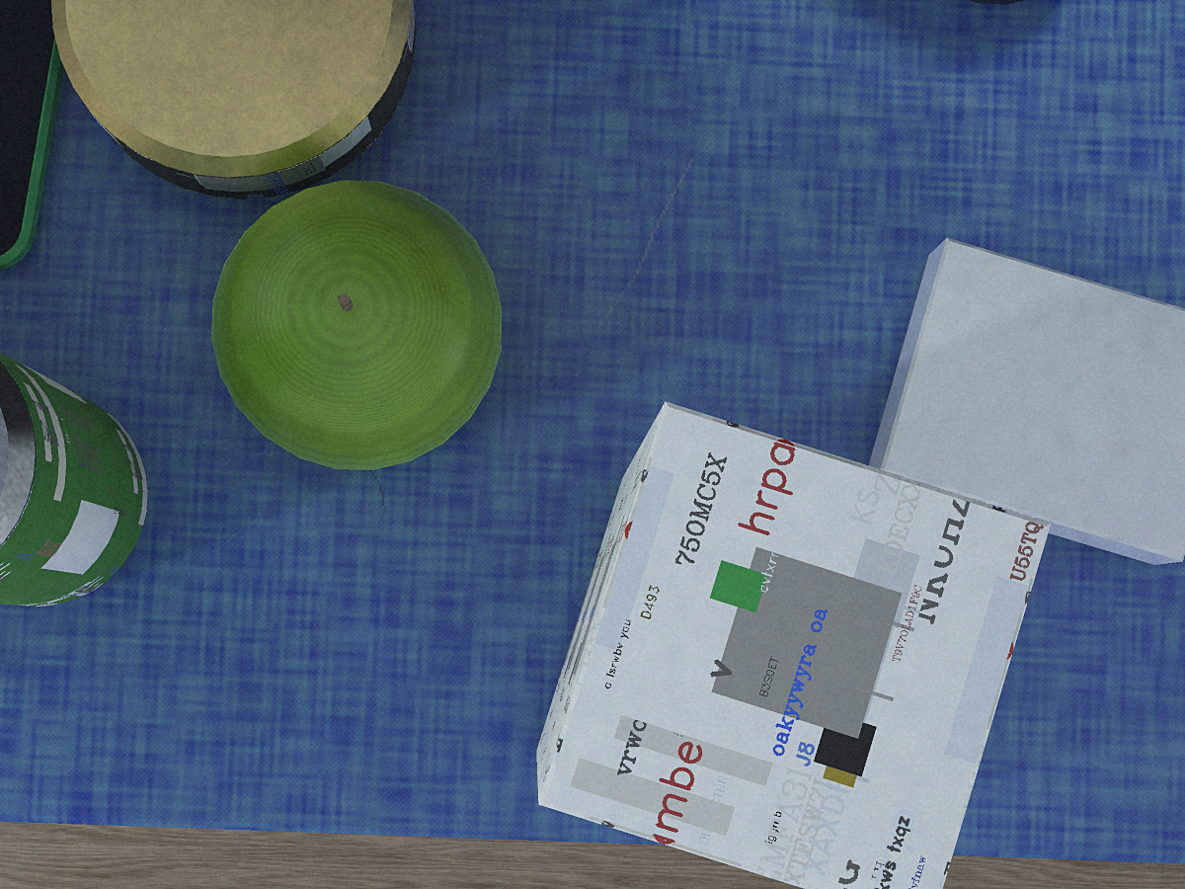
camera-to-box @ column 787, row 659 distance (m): 0.375
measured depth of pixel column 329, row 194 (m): 0.514
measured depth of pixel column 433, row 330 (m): 0.504
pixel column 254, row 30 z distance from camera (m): 0.532
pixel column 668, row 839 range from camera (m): 0.372
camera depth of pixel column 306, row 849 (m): 1.450
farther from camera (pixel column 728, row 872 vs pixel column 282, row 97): pixel column 728, row 872
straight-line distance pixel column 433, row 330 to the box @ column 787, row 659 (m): 0.158
